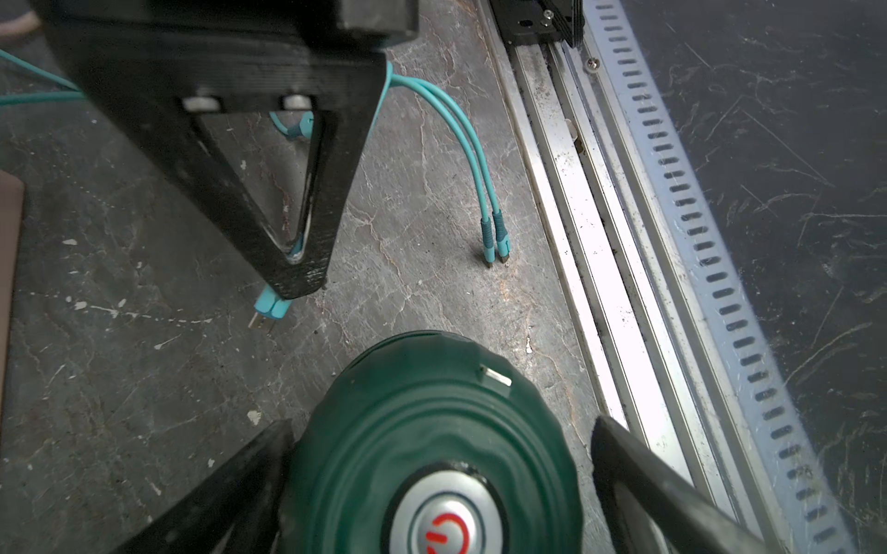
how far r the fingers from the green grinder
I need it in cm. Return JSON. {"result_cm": 2.6}
